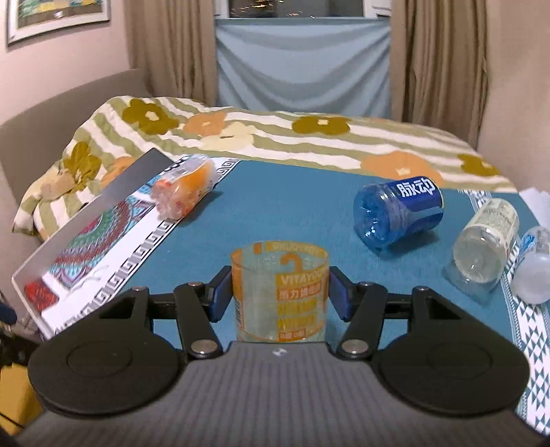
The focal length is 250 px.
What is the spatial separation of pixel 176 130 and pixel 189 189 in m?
1.00

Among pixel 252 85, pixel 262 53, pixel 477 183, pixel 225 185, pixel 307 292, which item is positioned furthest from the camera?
pixel 252 85

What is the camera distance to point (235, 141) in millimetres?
994

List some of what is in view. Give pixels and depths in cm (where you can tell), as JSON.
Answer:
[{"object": "clear cup", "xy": [485, 247]}, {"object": "whitish cup", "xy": [535, 272]}, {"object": "blue cup", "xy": [399, 215], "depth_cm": 21.6}]

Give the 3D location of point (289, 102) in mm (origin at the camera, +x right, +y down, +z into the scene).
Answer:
(73, -686, 1531)

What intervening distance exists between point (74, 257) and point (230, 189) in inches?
9.55

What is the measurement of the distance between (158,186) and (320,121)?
95.7cm

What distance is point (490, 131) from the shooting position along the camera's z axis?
3.062 feet

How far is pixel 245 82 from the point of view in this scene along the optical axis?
1.52 m

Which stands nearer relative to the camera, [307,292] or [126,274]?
[307,292]

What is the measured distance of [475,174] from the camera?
0.70 m

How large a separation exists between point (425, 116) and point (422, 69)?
0.28m

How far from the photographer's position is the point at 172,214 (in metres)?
0.30

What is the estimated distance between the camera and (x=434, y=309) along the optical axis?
0.07m

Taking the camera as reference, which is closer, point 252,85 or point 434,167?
point 434,167

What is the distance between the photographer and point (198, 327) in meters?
0.07

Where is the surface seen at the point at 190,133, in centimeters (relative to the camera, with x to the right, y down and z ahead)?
(-41.7, -36.8, 113.8)

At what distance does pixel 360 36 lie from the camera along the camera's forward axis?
1180 mm
